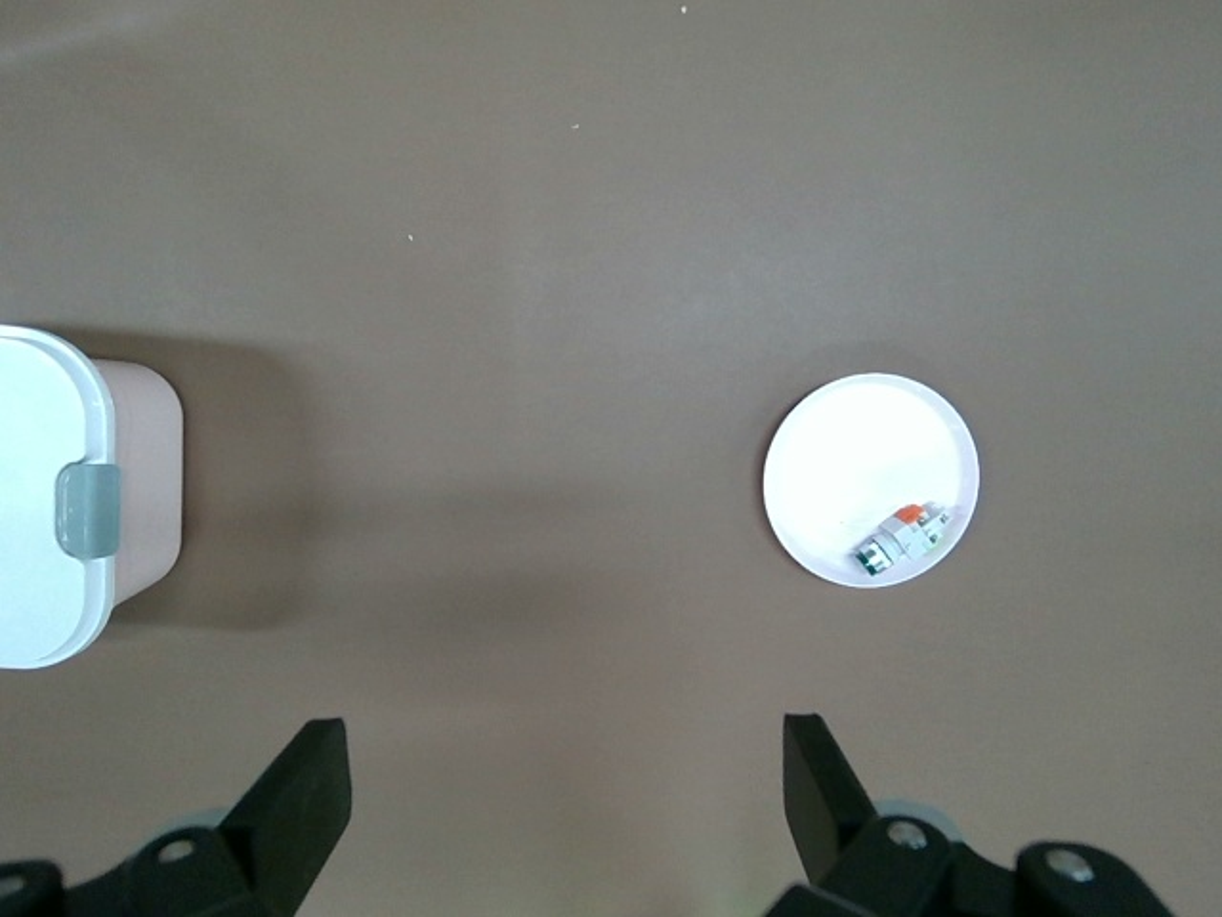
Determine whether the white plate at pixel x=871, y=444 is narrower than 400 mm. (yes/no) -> Yes
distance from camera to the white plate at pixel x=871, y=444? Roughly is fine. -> 64 cm or so.
